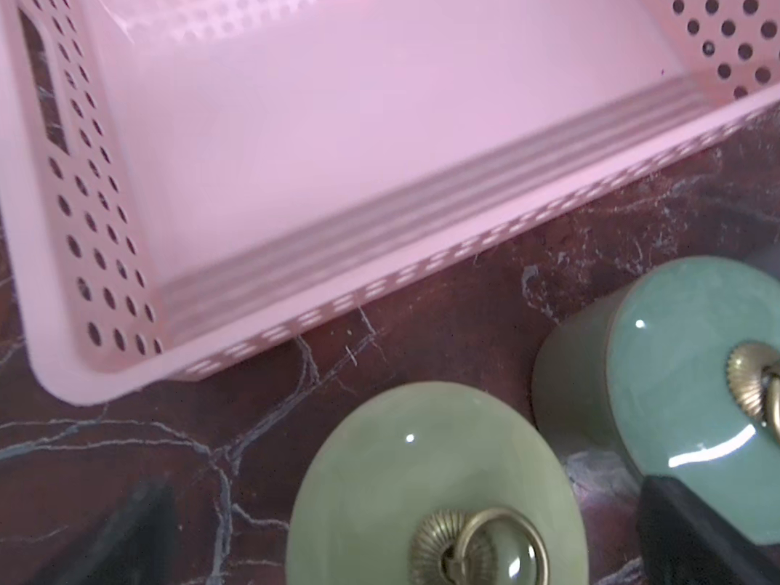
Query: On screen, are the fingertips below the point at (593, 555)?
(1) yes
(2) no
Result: 2
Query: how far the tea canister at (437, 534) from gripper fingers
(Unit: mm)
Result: 20mm
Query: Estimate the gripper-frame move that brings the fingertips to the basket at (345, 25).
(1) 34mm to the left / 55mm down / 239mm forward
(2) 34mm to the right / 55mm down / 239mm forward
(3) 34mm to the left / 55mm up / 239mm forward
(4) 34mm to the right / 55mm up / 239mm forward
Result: 3
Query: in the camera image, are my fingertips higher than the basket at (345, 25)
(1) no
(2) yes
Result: 1
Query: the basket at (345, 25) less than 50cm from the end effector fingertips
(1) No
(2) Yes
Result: 2
